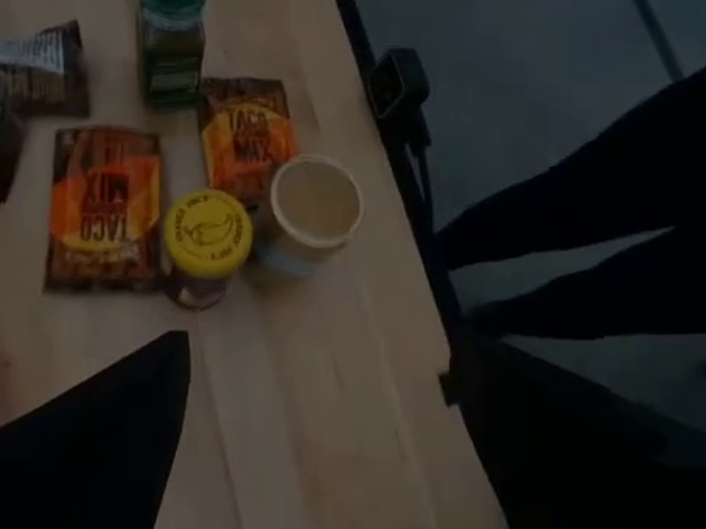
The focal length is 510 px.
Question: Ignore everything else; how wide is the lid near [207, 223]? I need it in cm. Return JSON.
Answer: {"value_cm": 4.7}

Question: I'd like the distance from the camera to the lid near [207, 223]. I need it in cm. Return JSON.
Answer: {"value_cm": 27.8}

